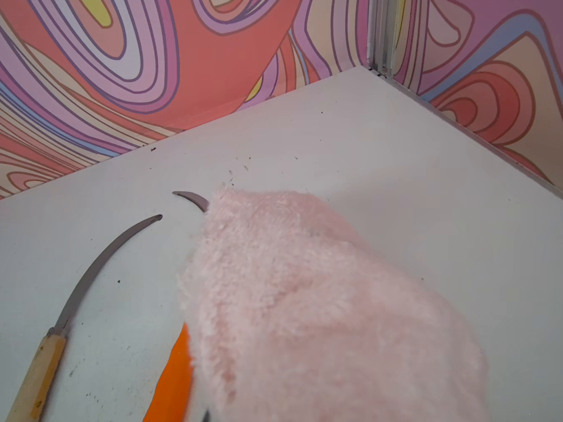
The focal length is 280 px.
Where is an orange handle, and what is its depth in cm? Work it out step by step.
Location: (172, 387)
Edge pixels: (156, 389), (188, 400)
Apparent size = √((188 − 156)² + (400 − 389)²) = 34 px
Physical size ≈ 2.8 cm
Distance from the camera = focal length × physical size / apparent size = 280 × 2.8 / 34 = 23.1 cm
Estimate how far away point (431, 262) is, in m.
0.27
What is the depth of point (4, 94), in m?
0.45
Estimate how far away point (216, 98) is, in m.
0.55
